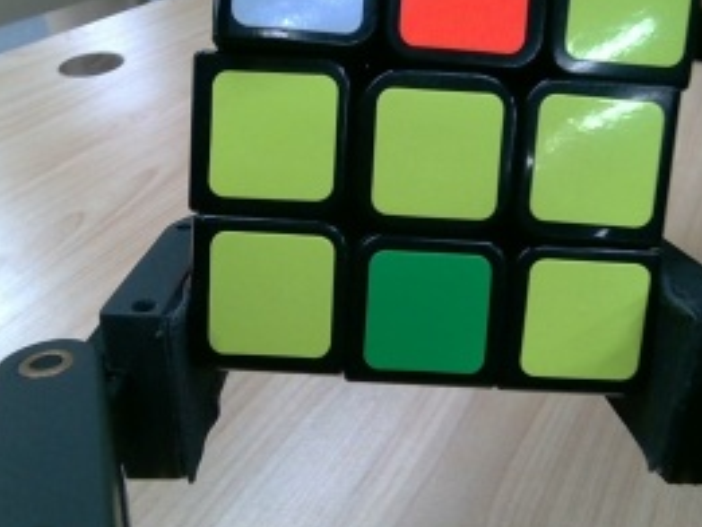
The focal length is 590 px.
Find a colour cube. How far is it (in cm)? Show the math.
Position in the image: (442, 76)
Opposite edges: (191, 134), (671, 160)
Span in pixels = √((671 - 191)² + (160 - 134)²) = 481 px
True span ≈ 6.4 cm
Distance = focal length · true span / span in pixels = 590 · 6.4 / 481 = 7.9 cm
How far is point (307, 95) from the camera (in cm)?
7.6
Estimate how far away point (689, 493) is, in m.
0.177
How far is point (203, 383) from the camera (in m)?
0.086
